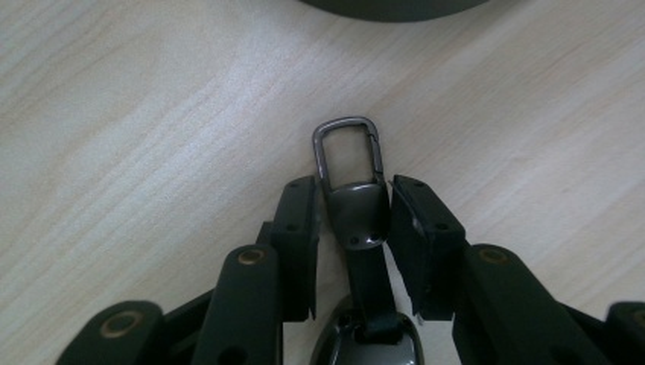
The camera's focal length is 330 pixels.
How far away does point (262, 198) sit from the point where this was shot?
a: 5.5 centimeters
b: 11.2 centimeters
b
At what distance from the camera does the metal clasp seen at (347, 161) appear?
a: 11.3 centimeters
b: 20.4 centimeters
a
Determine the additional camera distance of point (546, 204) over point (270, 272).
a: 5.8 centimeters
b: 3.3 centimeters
a
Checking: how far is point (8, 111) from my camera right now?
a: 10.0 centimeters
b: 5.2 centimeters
a
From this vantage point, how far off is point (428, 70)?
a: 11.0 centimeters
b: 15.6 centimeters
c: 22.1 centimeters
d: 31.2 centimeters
a
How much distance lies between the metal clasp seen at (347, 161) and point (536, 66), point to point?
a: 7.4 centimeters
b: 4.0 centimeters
a
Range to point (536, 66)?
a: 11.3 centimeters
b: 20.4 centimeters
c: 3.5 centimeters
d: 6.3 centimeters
a
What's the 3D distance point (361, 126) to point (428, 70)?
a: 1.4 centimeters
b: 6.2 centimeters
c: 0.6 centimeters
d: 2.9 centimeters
d
